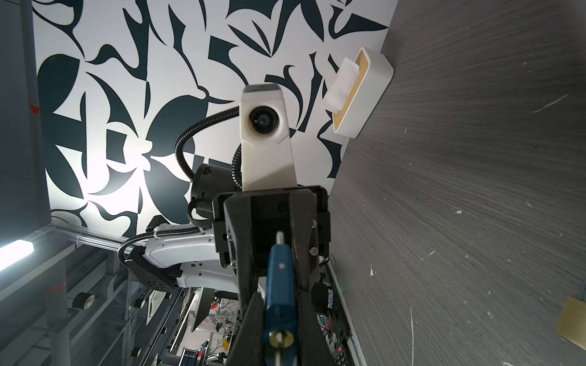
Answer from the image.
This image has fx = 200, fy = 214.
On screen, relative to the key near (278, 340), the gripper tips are higher.
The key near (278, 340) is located 26 mm from the end effector's fingertips.
